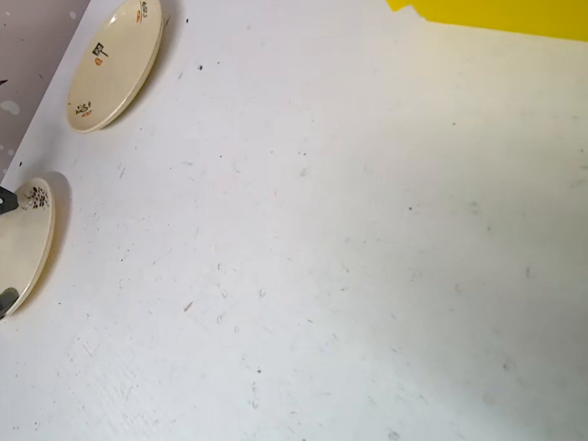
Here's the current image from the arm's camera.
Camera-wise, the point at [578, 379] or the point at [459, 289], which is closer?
the point at [578, 379]
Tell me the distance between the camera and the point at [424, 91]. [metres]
~0.243 meters
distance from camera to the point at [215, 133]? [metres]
~0.317 meters
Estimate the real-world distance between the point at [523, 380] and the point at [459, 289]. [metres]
~0.037 meters
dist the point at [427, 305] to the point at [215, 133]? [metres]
~0.186 meters
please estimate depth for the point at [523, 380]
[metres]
~0.179 meters
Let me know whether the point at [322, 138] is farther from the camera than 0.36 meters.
no
